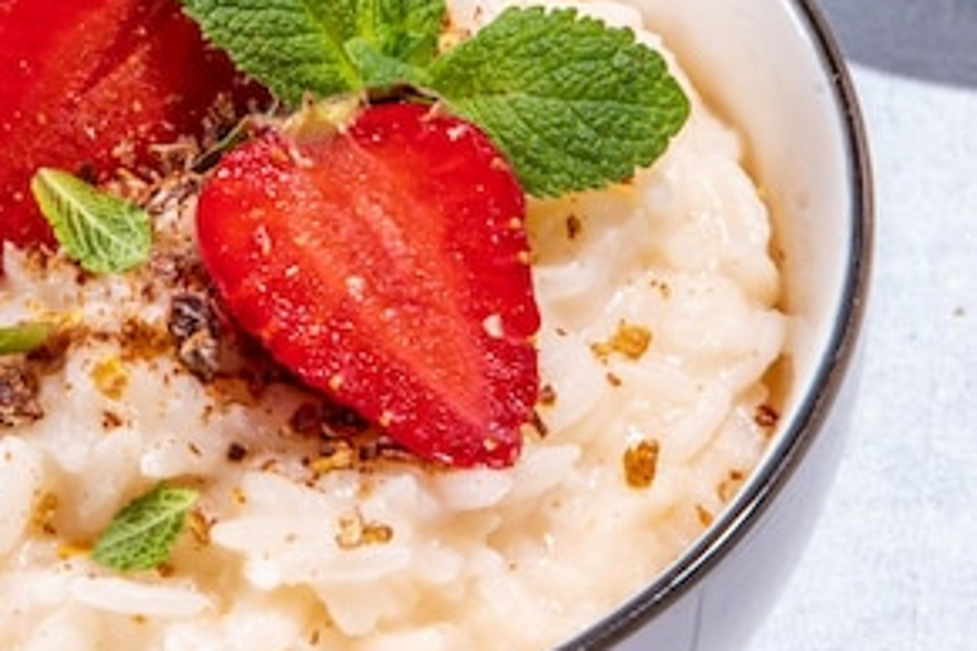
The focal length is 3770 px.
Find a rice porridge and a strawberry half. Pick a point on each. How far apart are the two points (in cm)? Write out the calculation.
Rice porridge: at (169, 394), depth ≈ 35.8 cm
Strawberry half: at (384, 273), depth ≈ 35.5 cm
Offset in the image plane ≈ 2.3 cm
Depth offset = 35.8 - 35.5 = 0.3 cm
Distance = √(offset in the image plane² + depth offset²) = √(2.3² + 0.3²) = 2.3 cm
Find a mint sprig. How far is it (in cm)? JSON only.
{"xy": [397, 25], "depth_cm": 37.9}
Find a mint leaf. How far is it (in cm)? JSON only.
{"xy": [562, 95], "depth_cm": 36.9}
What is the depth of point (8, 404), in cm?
36.0
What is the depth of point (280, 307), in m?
0.355
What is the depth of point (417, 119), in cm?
36.3
